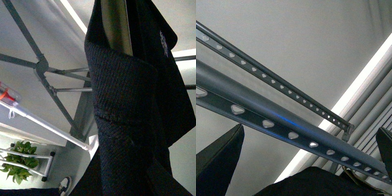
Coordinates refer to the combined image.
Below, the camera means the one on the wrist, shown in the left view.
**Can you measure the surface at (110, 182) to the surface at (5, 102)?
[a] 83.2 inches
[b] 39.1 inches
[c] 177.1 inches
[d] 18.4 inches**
b

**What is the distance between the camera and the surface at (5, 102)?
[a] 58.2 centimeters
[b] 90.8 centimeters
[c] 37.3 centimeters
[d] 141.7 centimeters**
b

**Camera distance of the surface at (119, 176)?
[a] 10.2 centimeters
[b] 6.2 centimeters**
b

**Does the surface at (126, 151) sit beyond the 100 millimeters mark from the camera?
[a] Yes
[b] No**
b

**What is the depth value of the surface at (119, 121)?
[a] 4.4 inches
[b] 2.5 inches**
b

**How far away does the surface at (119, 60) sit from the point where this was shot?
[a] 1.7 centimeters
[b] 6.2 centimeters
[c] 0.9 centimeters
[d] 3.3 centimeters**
b

